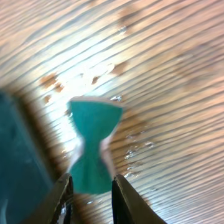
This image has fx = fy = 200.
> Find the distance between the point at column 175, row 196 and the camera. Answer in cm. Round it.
23 centimeters.
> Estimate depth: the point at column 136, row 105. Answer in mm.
215 millimeters.
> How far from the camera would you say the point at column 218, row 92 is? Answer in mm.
217 millimeters.
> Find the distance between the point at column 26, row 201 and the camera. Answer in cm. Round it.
22 centimeters.
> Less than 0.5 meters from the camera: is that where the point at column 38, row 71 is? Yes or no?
Yes.
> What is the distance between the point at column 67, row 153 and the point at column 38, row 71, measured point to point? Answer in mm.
93 millimeters.
